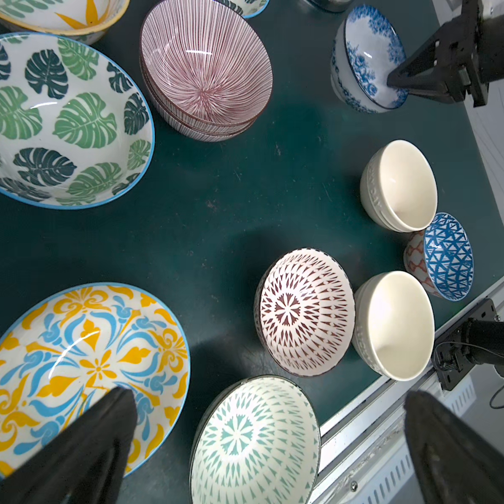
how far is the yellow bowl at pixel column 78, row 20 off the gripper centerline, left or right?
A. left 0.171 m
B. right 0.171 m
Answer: A. left 0.171 m
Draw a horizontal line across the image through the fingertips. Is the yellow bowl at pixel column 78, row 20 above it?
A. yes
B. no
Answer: A. yes
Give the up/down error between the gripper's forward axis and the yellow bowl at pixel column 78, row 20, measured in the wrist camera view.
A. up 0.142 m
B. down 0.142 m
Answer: A. up 0.142 m
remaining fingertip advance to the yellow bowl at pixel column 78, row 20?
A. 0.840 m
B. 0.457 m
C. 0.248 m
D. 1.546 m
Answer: C. 0.248 m
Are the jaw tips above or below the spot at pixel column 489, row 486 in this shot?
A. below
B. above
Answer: B. above
